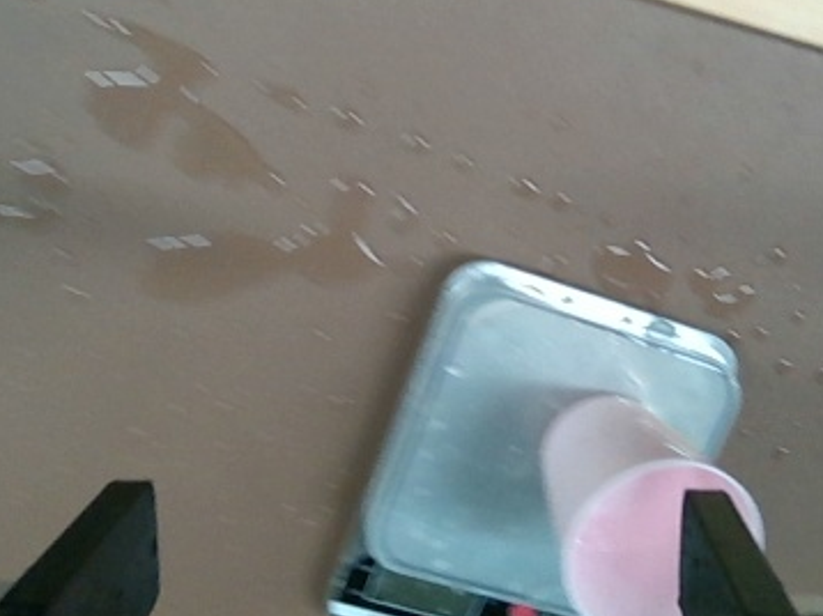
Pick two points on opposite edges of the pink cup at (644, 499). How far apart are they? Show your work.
Physical size: about 7.0 cm
Edges: (569, 593), (689, 444)
Size in pixels = sqrt((689 - 569)^2 + (593 - 444)^2) = 191 px
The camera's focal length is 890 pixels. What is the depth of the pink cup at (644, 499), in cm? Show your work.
Depth = focal length * physical size / size in pixels = 890 * 7.0 / 191 = 32.6 cm
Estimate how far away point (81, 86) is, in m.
0.387
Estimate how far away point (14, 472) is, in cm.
42.2
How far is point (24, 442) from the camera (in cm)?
41.9
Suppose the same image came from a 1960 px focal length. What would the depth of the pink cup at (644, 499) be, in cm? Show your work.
Depth = focal length * physical size / size in pixels = 1960 * 7.0 / 191 = 71.8 cm
